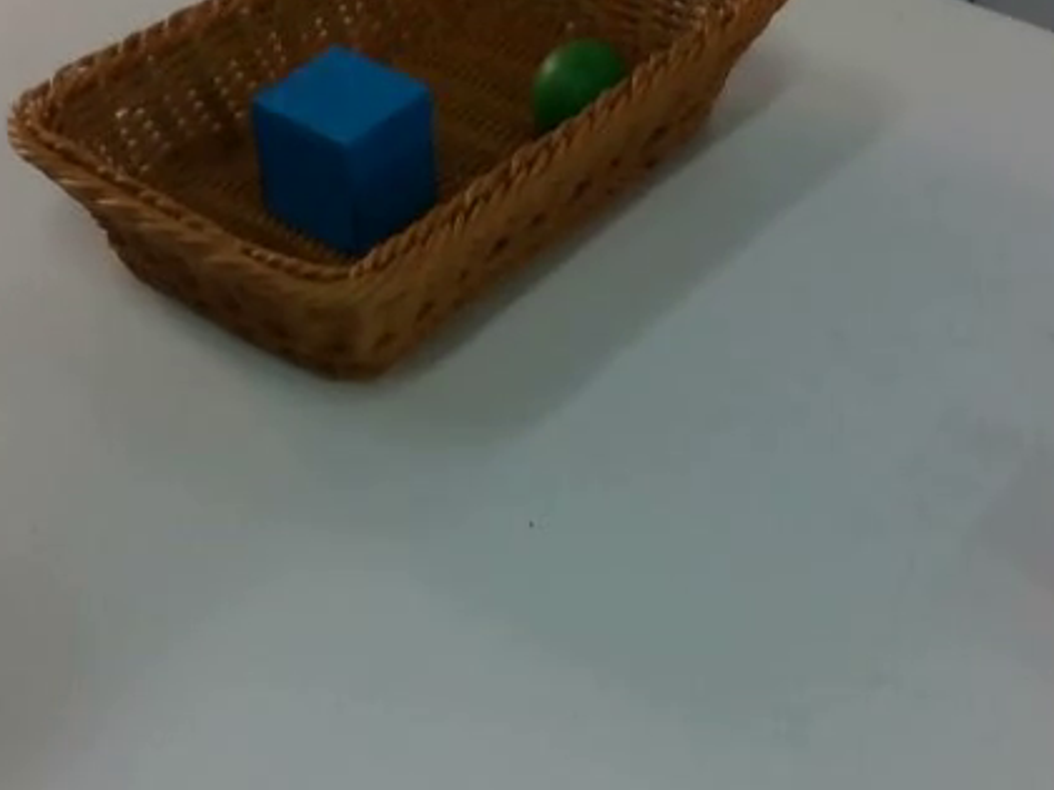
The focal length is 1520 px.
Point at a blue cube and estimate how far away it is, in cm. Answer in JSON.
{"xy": [347, 126], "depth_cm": 56.6}
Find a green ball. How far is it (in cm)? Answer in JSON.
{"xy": [580, 71], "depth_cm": 61.9}
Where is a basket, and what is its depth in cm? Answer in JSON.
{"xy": [141, 126], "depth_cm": 62.3}
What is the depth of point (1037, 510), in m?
0.526
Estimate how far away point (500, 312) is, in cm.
60.0
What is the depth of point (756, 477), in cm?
53.9
